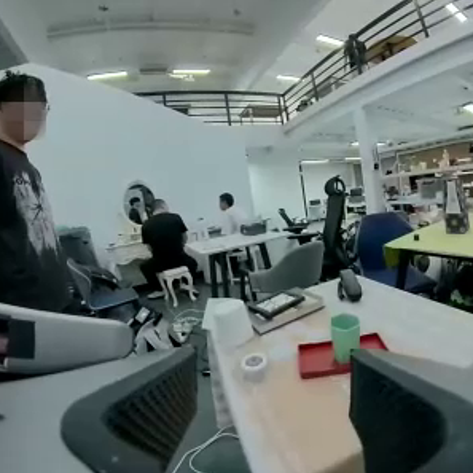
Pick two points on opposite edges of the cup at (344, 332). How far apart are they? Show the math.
Real size ≈ 10.4 cm
Endpoints: (344, 312), (344, 362)
Apparent size = 362 − 312 = 50 px
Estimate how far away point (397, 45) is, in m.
2.881
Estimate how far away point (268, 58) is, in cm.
449.9
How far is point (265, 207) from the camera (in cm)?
570.9
